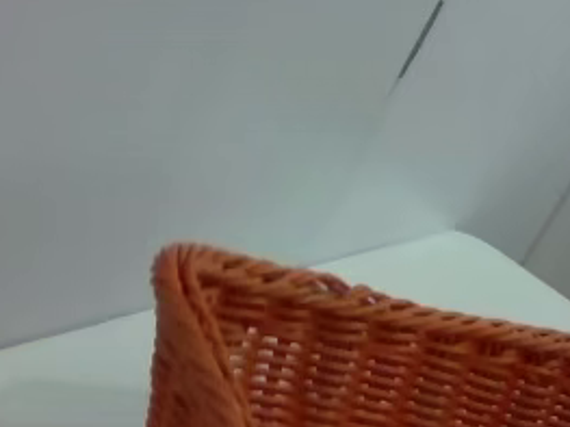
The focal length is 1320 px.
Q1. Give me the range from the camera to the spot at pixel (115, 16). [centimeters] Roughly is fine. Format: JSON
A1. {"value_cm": 46}

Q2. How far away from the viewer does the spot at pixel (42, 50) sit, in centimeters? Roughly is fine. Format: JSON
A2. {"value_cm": 44}

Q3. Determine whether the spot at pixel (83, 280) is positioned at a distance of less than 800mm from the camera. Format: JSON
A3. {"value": true}

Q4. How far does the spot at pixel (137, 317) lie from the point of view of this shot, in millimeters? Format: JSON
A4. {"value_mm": 625}

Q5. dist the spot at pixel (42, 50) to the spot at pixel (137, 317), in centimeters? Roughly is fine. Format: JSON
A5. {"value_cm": 21}

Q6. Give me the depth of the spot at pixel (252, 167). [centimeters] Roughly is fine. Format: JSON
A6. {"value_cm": 62}

